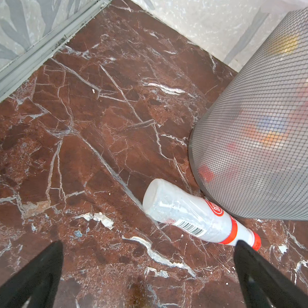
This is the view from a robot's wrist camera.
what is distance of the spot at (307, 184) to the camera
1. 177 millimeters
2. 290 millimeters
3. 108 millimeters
1.
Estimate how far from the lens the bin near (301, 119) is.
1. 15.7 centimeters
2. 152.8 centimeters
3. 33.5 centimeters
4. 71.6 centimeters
1.
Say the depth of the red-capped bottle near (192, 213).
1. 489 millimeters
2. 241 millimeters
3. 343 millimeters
2.
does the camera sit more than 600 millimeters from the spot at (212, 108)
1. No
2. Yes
1.
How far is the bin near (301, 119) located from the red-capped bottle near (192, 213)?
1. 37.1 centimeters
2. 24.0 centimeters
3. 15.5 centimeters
3.
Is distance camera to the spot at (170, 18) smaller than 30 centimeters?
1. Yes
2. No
2.
